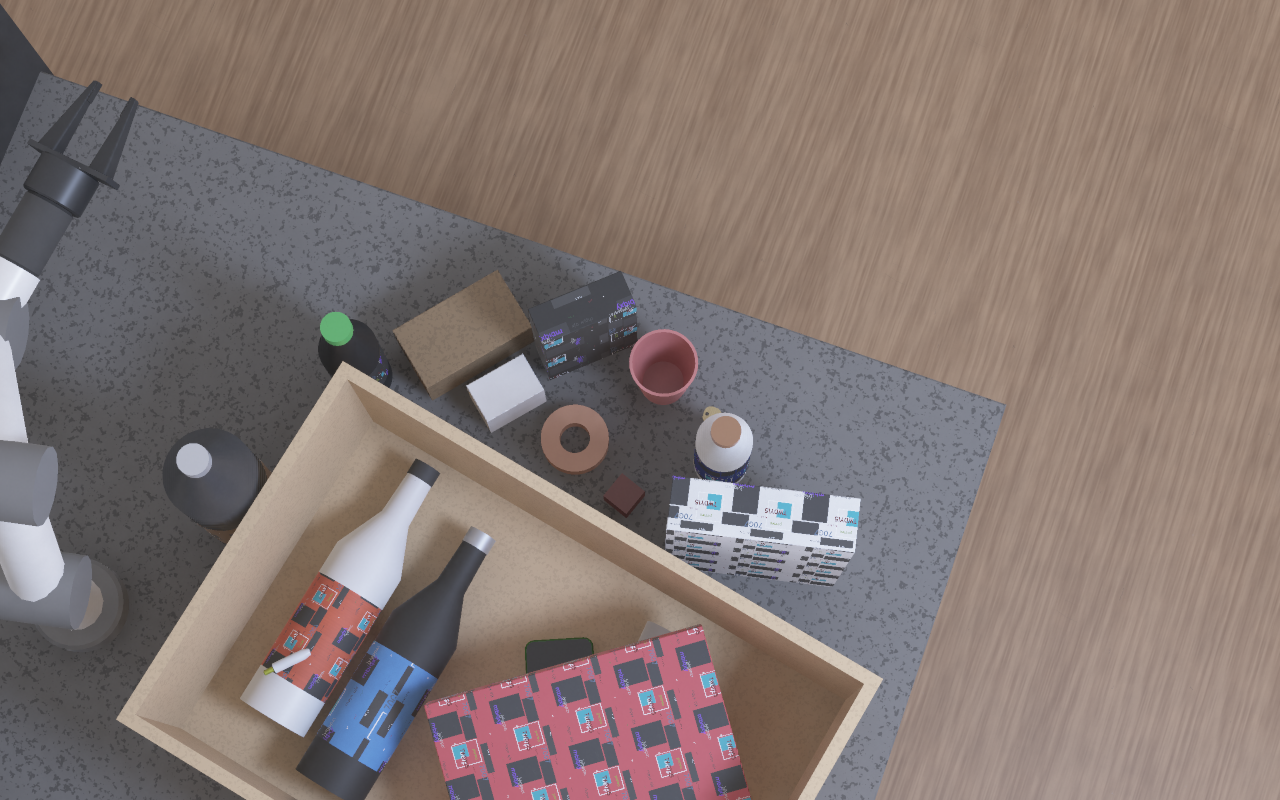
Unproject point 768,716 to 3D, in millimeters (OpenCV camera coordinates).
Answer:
(132, 326, 2402)

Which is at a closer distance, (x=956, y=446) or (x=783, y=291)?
(x=956, y=446)

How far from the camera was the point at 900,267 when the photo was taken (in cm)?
325.1

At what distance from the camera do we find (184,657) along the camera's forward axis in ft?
7.378

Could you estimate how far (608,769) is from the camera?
2.280m

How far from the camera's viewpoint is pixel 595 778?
2.280 meters

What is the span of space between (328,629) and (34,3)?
4.541 ft

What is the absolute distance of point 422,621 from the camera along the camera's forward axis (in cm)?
234.9

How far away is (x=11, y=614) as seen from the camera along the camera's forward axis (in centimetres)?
223.5

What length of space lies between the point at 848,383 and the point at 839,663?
1.265 ft

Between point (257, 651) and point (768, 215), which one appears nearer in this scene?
point (257, 651)

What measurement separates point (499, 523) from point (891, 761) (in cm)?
90.2

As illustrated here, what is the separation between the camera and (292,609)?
242.5 cm

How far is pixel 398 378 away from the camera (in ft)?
8.125

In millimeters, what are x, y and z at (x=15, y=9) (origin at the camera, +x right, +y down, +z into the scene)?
(-892, -558, 3332)

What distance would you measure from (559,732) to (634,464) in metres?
0.320

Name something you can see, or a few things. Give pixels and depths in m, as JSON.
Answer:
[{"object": "box", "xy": [506, 393], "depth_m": 2.410}]
